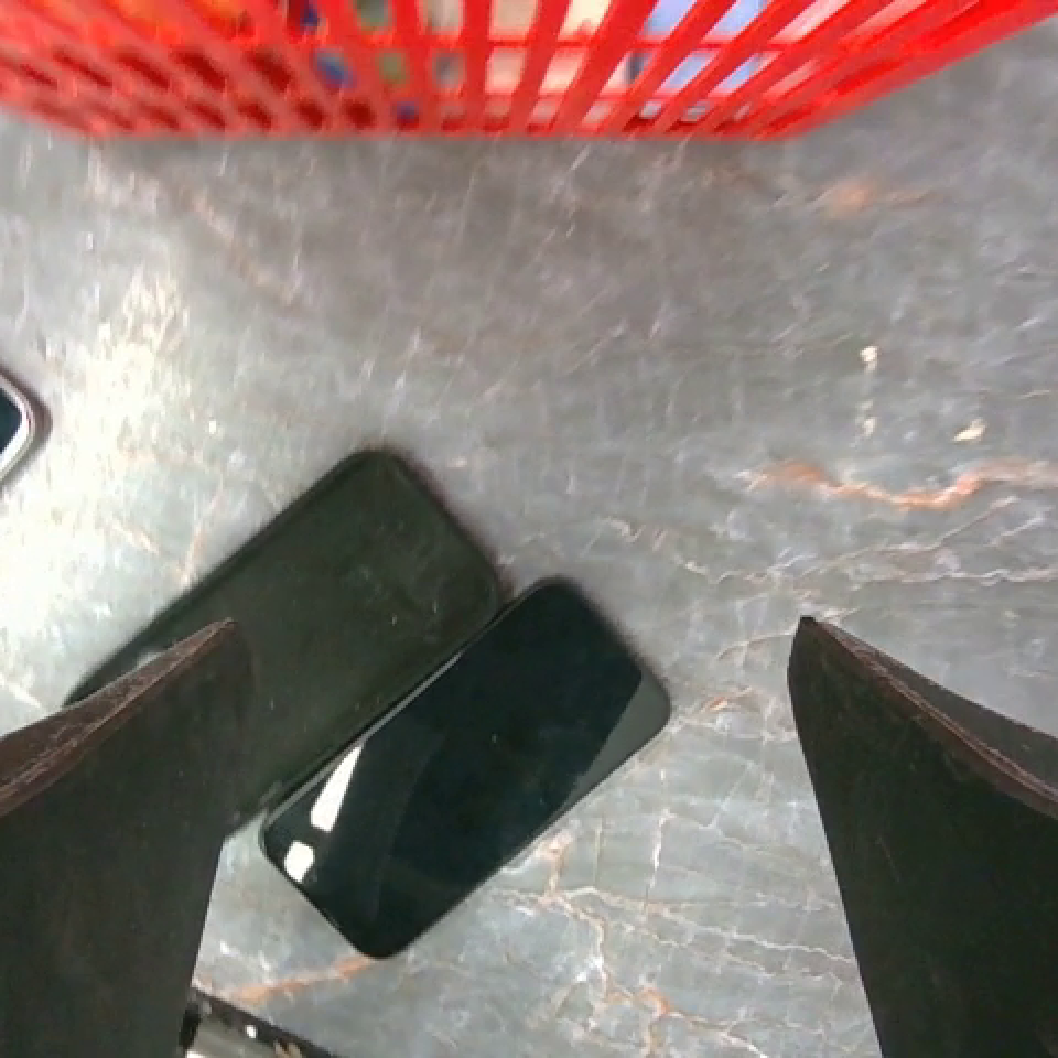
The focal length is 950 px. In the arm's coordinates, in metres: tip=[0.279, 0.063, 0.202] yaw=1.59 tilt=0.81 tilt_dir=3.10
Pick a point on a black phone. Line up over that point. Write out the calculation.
Black phone: pixel (360, 585)
Going straight down, the gripper lands at: (496, 539)
Offset right in the image ≈ -0.048 m
Offset up in the image ≈ -0.015 m
Image right, in the arm's axes = (cos(yaw), sin(yaw)) = (cos(1.59), sin(1.59)) = (-0.019, 1.000)
Image up, in the arm's axes = (-sin(yaw), cos(yaw)) = (-1.000, -0.019)
Move = offset right × image right + offset up × image up = -0.048 × (-0.019, 1.000) + (-0.015) × (-1.000, -0.019) = (0.016, -0.048) m
Goal = tip + move = (0.279, 0.063) + (0.016, -0.048) = (0.295, 0.015) m
Length of the move = √(0.016² + (-0.048)²) = 0.051 m
Already lined up (within 0.02 m)? 0.051 ≥ 0.02, so no
